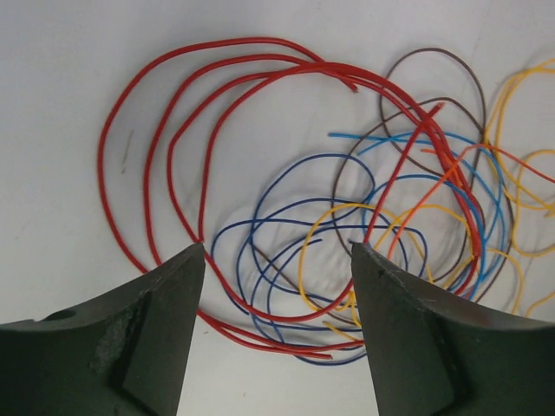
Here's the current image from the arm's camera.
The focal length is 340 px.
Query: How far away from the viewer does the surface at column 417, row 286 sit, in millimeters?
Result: About 95 millimeters from the camera.
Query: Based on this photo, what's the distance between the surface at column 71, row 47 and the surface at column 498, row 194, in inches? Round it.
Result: 11 inches or so.
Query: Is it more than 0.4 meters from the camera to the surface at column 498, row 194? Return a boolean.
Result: false
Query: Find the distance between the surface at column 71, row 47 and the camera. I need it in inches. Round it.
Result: Looks like 7 inches.
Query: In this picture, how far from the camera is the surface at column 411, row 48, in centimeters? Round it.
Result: I'd say 21 centimeters.
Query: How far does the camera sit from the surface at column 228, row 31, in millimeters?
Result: About 190 millimeters from the camera.
